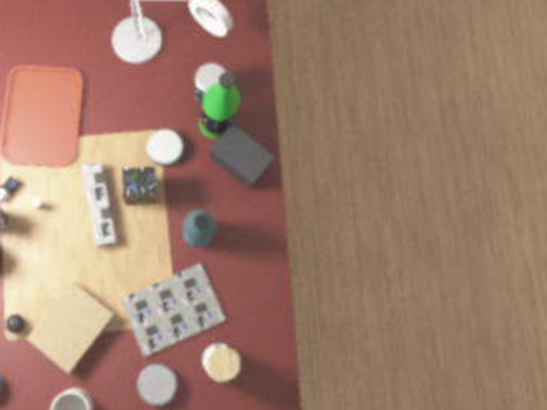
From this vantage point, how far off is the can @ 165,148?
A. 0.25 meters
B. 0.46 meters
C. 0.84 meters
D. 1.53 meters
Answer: D.
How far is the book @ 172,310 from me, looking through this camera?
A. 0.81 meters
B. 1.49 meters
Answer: B.
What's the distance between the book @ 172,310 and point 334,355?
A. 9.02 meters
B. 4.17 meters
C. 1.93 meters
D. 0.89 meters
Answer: D.
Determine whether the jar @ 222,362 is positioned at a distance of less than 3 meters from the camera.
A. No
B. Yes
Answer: B.
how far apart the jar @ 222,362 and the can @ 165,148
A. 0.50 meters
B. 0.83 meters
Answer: A.
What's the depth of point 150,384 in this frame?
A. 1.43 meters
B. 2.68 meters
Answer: A.
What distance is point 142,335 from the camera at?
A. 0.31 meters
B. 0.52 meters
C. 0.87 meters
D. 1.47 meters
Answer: D.
